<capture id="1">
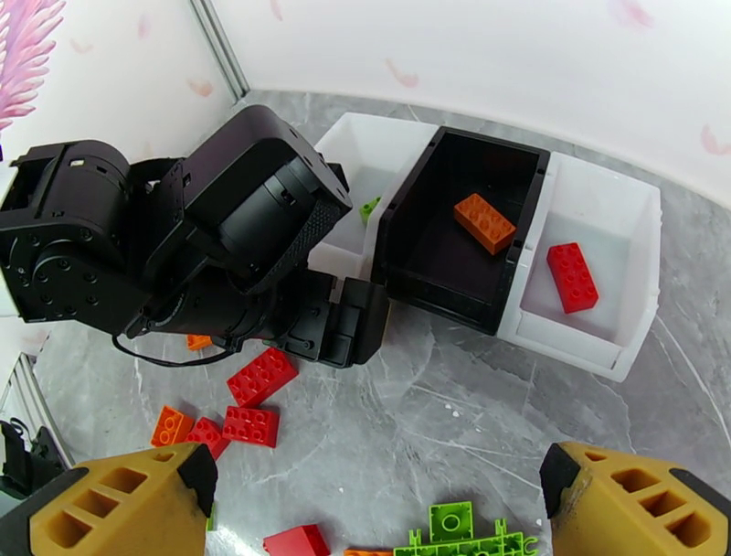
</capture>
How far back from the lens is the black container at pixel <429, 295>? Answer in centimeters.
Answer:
roughly 32.4 cm
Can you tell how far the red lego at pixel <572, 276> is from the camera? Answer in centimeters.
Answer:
roughly 31.5 cm
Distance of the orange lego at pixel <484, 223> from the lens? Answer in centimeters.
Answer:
roughly 36.8 cm
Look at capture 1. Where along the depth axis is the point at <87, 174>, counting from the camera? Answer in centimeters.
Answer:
roughly 12.3 cm
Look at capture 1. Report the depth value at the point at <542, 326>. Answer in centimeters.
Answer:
roughly 28.1 cm
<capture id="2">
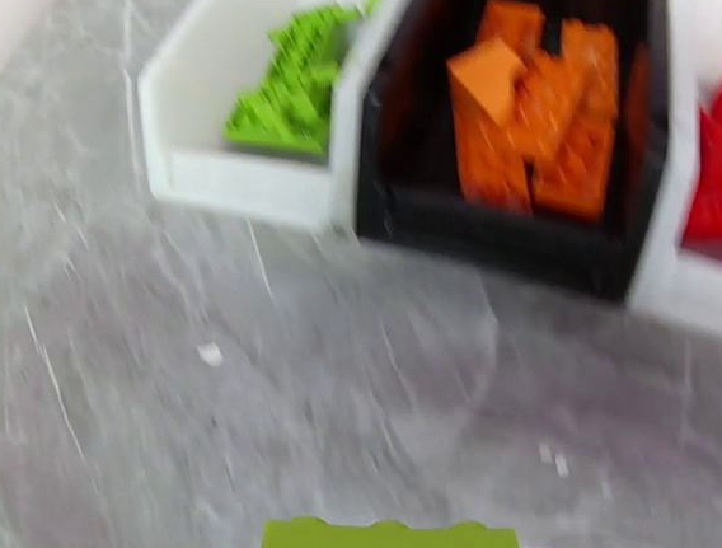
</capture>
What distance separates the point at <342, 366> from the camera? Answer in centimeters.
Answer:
roughly 24.5 cm
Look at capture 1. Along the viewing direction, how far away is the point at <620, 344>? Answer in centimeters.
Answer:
roughly 27.2 cm
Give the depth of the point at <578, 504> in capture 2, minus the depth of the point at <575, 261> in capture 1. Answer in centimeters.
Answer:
-12.5 cm
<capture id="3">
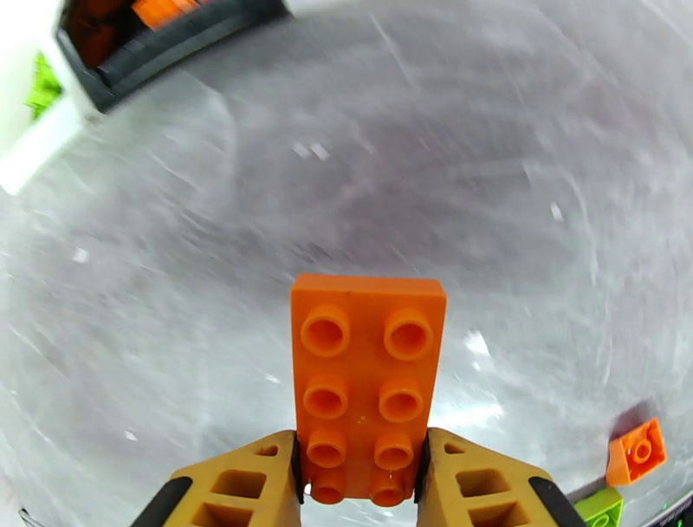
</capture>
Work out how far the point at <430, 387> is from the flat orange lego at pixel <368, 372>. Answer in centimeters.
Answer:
roughly 1.4 cm
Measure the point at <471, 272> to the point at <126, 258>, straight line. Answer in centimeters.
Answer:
roughly 19.4 cm
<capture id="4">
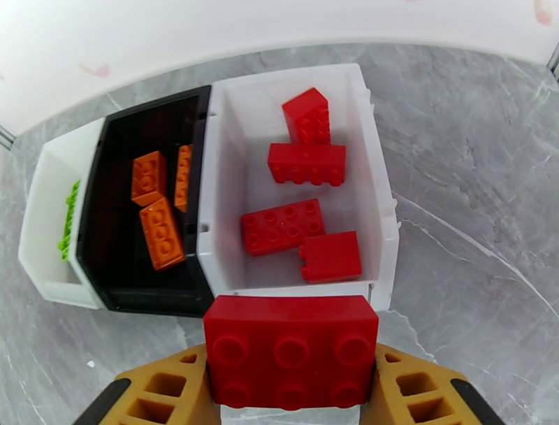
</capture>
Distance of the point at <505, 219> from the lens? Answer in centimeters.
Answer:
roughly 22.0 cm
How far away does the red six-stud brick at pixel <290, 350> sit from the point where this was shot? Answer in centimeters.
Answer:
roughly 7.0 cm
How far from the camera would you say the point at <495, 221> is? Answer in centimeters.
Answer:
roughly 22.2 cm
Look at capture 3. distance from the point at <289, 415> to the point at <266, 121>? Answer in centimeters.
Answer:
roughly 15.3 cm
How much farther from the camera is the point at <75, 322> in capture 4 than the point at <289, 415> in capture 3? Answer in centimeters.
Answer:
7.7 cm
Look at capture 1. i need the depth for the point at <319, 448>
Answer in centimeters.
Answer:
roughly 30.8 cm
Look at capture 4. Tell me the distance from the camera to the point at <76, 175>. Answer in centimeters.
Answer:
roughly 30.4 cm
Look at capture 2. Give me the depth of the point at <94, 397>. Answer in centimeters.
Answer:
roughly 27.0 cm
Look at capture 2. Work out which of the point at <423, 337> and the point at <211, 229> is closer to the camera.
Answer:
the point at <423, 337>
